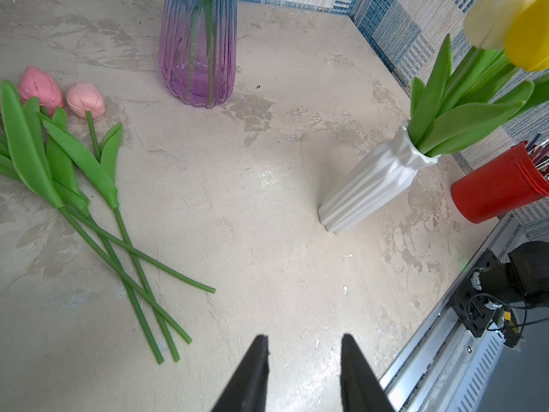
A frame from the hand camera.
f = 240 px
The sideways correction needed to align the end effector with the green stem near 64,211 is twenty-five centimetres to the left.
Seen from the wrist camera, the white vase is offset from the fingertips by eight centimetres to the right.
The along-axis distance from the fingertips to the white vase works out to nineteen centimetres.
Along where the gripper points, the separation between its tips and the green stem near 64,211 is sixteen centimetres.
